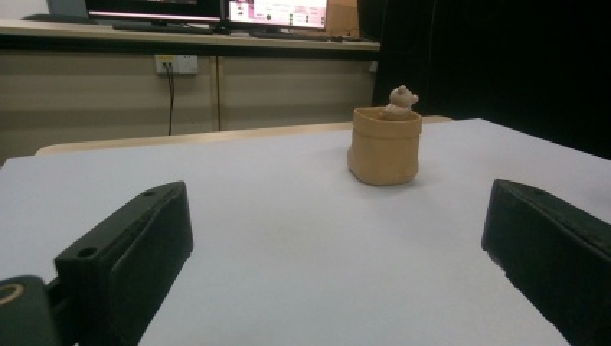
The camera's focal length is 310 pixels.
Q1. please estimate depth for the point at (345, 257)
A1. ~9.7 inches

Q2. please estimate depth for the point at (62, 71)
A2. ~46.3 inches

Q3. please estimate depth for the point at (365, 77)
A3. ~70.1 inches

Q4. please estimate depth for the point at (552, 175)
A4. ~16.7 inches

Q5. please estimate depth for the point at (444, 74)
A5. ~50.2 inches

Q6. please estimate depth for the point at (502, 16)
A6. ~39.7 inches

